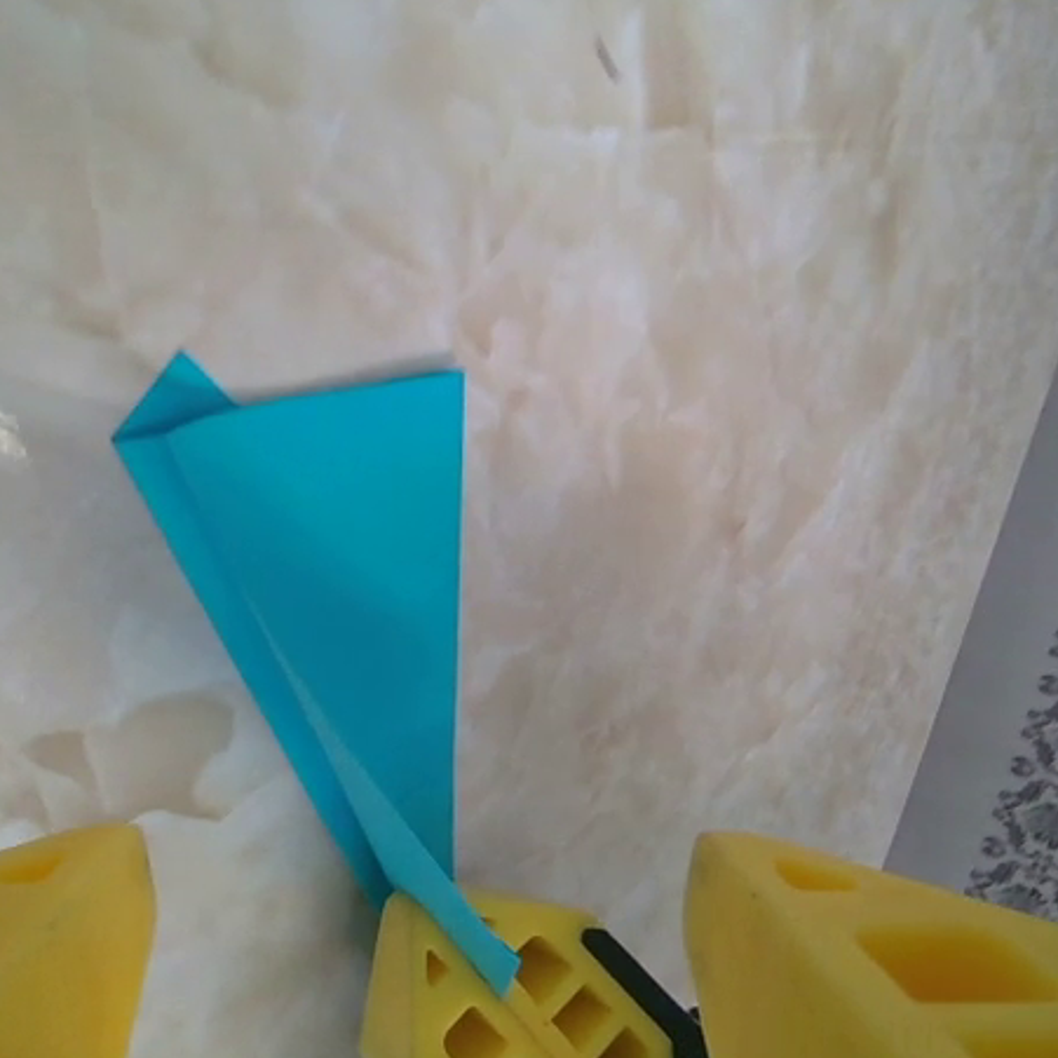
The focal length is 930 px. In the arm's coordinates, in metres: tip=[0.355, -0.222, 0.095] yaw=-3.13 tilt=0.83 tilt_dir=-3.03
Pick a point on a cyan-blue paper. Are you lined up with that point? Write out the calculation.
Cyan-blue paper: pixel (306, 510)
Going straight down, the gripper lands at: (45, 621)
Gap right in the picture ≈ 0.052 m
Gap up in the picture ≈ 0.005 m
Picture right, in the arm's axes = (cos(yaw), sin(yaw)) = (cos(-3.13), sin(-3.13)) = (-1.000, -0.012)
Picture up, in the arm's axes = (-sin(yaw), cos(yaw)) = (0.012, -1.000)
Move = gap right × picture right + gap up × picture up = 0.052 × (-1.000, -0.012) + 0.005 × (0.012, -1.000) = (-0.052, -0.006) m
Goal = tip + move = (0.355, -0.222) + (-0.052, -0.006) = (0.303, -0.228) m
Distance to move = √((-0.052)² + (-0.006)²) = 0.052 m
Lined up (within 0.02 m)? 0.052 ≥ 0.02, so no
